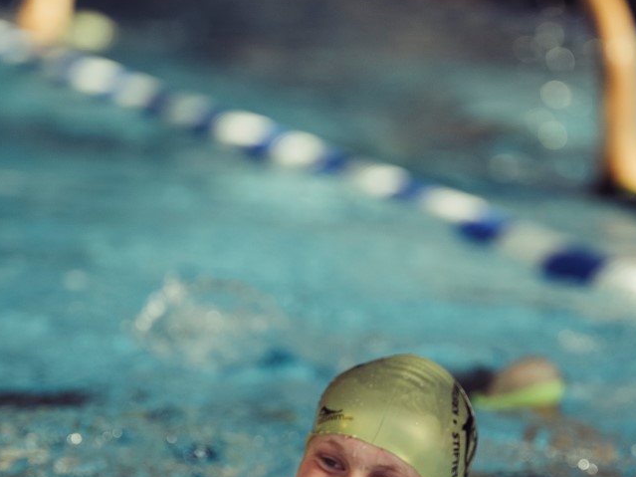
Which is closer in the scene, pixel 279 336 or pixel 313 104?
pixel 279 336

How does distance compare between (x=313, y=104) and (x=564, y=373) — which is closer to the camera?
(x=564, y=373)

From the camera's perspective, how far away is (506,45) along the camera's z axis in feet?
42.9

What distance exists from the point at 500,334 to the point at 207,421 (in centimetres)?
141

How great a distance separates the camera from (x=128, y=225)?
7389 millimetres

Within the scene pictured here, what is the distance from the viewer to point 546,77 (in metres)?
11.8

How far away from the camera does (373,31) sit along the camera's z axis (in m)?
13.6

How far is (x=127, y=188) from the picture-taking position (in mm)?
8117

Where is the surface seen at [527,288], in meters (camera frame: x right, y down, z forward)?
(0.68, 0.16, 6.63)

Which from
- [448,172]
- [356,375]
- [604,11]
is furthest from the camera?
[448,172]

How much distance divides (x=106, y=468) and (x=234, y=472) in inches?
11.3

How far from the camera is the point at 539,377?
16.4 feet

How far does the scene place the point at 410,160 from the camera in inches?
354

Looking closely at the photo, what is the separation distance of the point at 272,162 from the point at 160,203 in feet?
3.41

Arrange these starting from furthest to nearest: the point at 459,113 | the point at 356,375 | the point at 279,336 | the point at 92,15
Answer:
the point at 92,15
the point at 459,113
the point at 279,336
the point at 356,375

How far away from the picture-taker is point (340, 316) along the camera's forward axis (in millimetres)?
6181

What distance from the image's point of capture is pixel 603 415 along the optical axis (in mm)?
5213

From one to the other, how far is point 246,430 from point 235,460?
10.1 inches

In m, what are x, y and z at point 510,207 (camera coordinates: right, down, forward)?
(0.75, -0.12, 8.00)

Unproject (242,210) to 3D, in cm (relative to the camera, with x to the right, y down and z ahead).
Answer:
(-29, -11, 779)

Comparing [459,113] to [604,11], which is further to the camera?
[459,113]

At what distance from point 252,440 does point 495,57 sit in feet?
26.2

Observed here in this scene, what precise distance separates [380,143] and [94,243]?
2635 millimetres
